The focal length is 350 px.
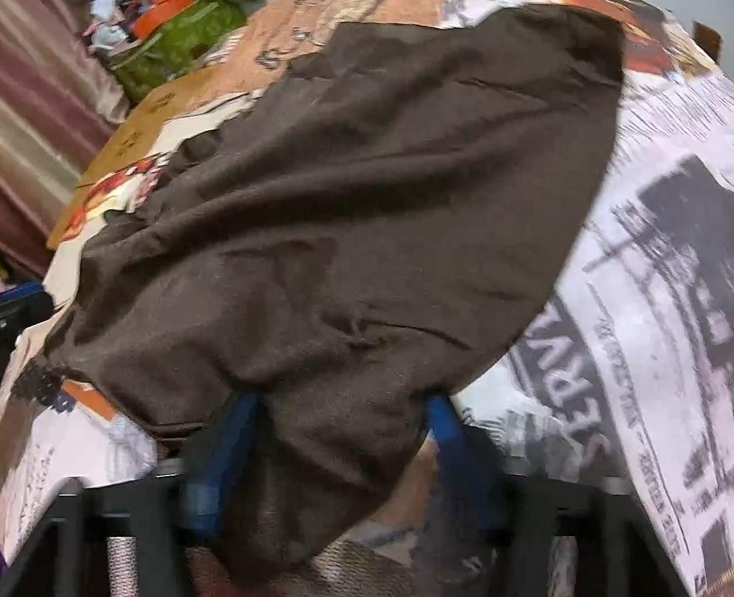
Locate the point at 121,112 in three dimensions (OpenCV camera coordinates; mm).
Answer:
(-1151, -922, 1222)

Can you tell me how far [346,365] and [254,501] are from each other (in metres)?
0.047

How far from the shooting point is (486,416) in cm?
9.1

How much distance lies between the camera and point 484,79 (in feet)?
0.470

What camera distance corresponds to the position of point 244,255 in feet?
0.404

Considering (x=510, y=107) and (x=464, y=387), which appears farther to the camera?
(x=510, y=107)

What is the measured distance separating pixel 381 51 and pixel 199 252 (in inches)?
6.35

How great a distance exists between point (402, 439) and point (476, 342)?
3.4 centimetres

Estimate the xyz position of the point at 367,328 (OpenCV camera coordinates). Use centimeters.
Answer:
(0.0, 0.9, 10.5)

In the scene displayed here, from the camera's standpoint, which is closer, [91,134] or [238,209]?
[238,209]

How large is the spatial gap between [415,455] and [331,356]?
0.037 metres

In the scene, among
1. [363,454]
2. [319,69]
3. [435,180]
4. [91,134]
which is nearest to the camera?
[363,454]

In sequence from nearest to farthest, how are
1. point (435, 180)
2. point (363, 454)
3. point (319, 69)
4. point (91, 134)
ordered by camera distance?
point (363, 454)
point (435, 180)
point (319, 69)
point (91, 134)

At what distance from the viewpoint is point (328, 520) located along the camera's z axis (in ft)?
0.263

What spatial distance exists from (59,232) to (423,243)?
77.9cm

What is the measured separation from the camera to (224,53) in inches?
27.65

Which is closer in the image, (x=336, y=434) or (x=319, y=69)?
(x=336, y=434)

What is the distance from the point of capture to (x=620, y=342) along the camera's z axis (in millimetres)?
88

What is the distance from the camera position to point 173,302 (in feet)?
0.383

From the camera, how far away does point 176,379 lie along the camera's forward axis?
4.01 inches

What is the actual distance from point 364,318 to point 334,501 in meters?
0.054

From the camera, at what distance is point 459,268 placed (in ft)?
0.359

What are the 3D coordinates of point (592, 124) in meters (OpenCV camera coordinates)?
(0.103, -0.078, 0.121)
